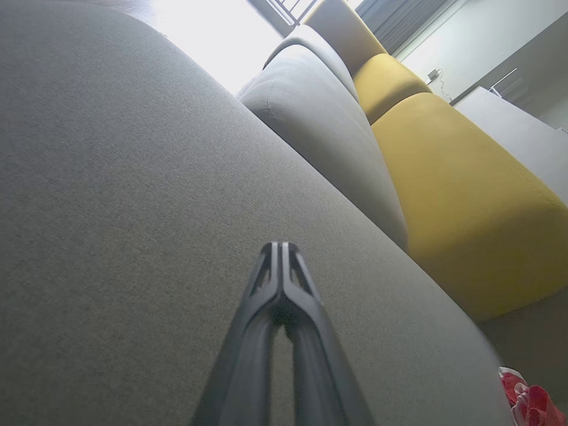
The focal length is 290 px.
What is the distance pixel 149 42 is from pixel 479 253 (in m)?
0.815

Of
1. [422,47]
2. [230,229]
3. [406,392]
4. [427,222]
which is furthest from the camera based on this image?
[422,47]

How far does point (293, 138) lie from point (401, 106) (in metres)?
1.041

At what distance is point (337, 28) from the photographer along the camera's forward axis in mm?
2215

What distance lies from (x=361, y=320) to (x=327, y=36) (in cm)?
249.2

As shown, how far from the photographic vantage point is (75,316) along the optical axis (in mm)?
139

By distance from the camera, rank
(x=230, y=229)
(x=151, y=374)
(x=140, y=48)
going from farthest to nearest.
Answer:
(x=140, y=48) > (x=230, y=229) > (x=151, y=374)

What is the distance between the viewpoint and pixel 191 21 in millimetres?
1465

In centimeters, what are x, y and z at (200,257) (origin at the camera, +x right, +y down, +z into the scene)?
(-5.9, 3.2, 20.4)

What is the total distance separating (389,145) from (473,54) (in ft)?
3.779

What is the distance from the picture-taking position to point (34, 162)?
0.162 metres

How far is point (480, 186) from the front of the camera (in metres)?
0.785

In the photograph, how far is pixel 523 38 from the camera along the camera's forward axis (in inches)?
59.16

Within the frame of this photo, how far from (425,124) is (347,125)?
480 millimetres

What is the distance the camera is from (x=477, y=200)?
29.91 inches

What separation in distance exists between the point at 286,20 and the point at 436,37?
139.1 centimetres

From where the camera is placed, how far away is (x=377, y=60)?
205.5cm

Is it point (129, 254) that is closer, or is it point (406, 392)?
point (129, 254)

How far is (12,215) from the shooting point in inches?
5.52

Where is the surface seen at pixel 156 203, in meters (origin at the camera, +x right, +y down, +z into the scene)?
(-0.091, -0.007, 0.204)

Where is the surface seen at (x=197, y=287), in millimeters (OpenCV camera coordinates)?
(-57, 49, 190)

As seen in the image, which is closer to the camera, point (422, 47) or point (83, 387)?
point (83, 387)

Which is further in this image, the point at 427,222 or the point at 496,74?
the point at 496,74
